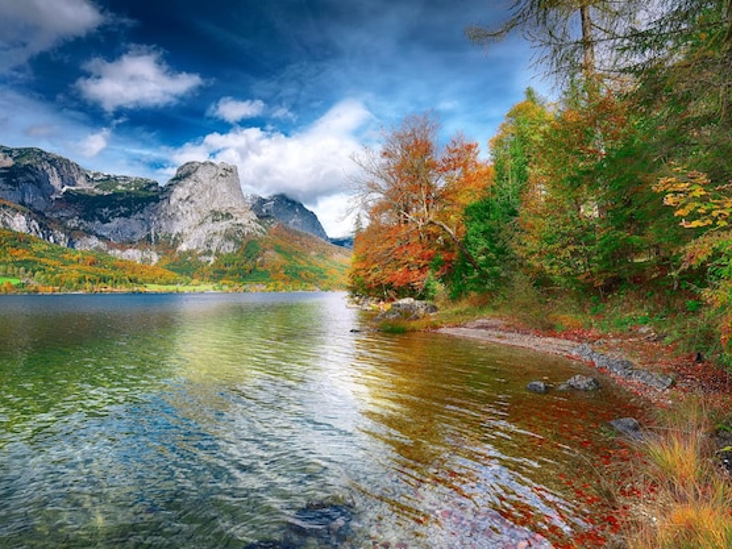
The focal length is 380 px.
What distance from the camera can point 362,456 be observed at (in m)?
8.70

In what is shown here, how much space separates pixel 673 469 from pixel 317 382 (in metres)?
11.8

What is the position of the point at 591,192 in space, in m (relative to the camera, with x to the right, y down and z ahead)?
(12.96, -4.69, 22.32)

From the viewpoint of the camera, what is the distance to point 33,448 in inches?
353

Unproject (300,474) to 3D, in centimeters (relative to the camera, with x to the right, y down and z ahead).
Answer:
(-136, 415, 783)

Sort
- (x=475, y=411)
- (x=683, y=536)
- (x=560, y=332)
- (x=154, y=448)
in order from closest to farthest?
1. (x=683, y=536)
2. (x=154, y=448)
3. (x=475, y=411)
4. (x=560, y=332)

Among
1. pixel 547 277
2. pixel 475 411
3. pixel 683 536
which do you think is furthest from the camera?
pixel 547 277

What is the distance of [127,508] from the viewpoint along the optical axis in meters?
6.46

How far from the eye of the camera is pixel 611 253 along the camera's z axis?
23.0m

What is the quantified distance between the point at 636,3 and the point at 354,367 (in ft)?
51.8

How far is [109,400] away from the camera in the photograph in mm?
13119

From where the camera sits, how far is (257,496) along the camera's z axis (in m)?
6.90

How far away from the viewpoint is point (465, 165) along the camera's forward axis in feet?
121

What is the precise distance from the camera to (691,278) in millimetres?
18742

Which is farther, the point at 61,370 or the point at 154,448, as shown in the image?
the point at 61,370

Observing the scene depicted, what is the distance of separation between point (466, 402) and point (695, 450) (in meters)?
6.51

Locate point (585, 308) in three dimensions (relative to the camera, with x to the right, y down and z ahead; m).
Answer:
(14.47, 2.27, 25.66)

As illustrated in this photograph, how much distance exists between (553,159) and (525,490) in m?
23.0

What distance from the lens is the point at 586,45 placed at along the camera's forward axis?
8572mm

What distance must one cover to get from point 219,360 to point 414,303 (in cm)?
2452

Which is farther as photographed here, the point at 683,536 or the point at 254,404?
the point at 254,404

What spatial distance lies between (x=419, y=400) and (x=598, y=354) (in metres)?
10.0
